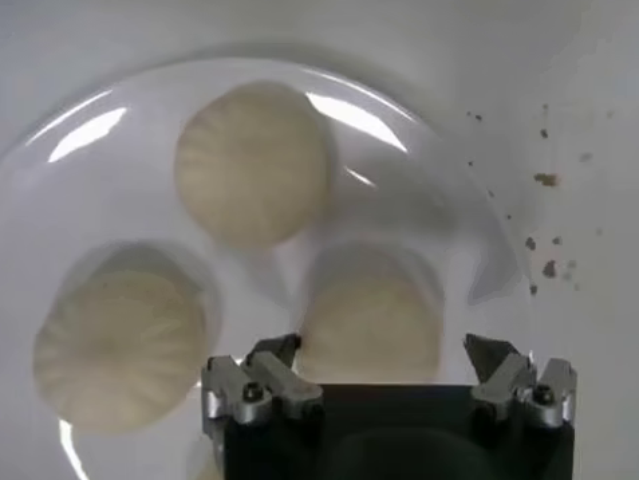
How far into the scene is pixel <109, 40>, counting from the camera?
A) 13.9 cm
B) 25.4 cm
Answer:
B
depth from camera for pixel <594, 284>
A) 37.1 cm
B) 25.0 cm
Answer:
B
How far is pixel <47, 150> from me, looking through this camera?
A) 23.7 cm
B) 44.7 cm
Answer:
A
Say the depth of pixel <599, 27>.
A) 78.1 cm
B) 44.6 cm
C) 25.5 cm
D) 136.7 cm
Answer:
C
